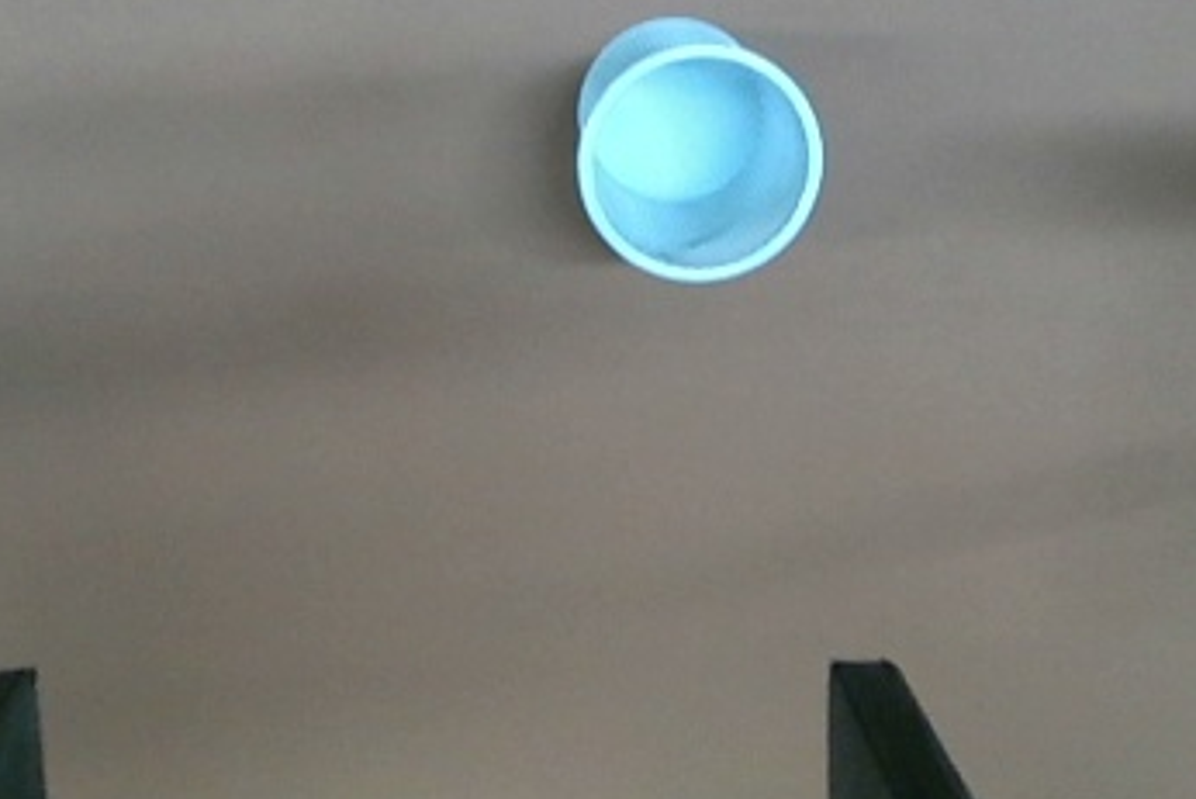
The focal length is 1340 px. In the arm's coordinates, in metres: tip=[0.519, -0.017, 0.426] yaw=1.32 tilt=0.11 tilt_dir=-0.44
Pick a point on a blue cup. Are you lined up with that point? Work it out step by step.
Blue cup: at (699, 136)
Where the gripper would land: (512, 116)
Offset right in the picture ≈ 0.080 m
Offset up in the picture ≈ -0.007 m
Picture right, in the arm's axes = (cos(yaw), sin(yaw)) = (cos(1.32), sin(1.32)) = (0.248, 0.969)
Picture up, in the arm's axes = (-sin(yaw), cos(yaw)) = (-0.969, 0.248)
Move = offset right · picture right + offset up · picture up = 0.080 · (0.248, 0.969) + (-0.007) · (-0.969, 0.248) = (0.027, 0.076) m
New position = tip + move = (0.519, -0.017) + (0.027, 0.076) = (0.546, 0.059) m
Length of the move = √(0.027² + 0.076²) = 0.081 m
Lined up (within 0.02 m)? 0.081 ≥ 0.02, so no
